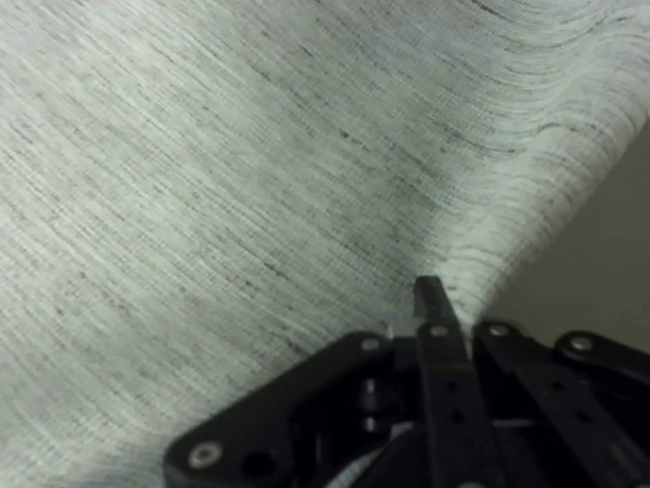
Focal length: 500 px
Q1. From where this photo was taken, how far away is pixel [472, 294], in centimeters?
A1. 14.8 cm

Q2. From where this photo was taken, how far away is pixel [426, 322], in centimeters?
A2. 13.2 cm

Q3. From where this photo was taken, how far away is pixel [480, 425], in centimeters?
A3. 8.5 cm

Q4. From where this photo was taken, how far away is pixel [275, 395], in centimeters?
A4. 10.3 cm

